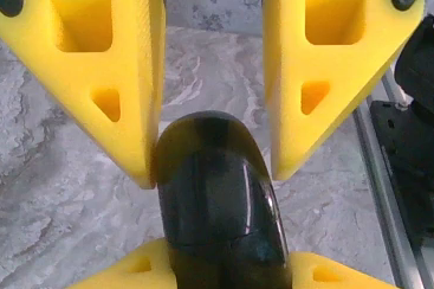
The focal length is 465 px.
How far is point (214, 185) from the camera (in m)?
0.077
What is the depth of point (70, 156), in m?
0.421
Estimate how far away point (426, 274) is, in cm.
36.5
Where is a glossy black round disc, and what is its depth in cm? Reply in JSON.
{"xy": [220, 223], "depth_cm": 7.4}
